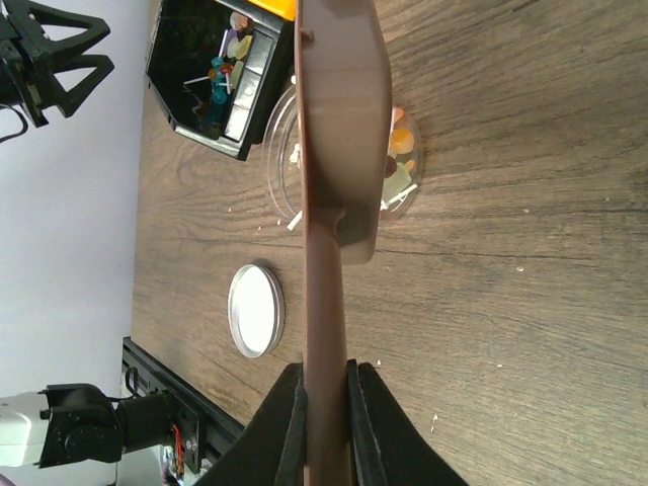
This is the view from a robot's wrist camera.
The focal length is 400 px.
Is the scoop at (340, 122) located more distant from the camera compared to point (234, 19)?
no
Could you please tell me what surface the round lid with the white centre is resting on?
The round lid is resting on a wood-grain tabletop.
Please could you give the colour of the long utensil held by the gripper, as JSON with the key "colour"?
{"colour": "brown"}
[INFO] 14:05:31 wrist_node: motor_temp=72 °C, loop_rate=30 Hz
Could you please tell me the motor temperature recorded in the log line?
The recorded motor temperature is 72 °C.
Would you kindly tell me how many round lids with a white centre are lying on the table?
There is one round lid with a white centre on the table.
